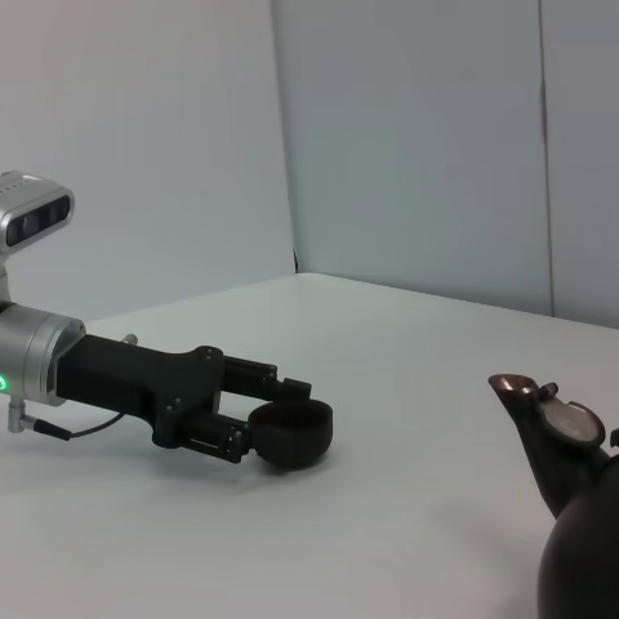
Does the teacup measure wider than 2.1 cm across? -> yes
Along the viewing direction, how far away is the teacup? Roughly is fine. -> ~45 cm
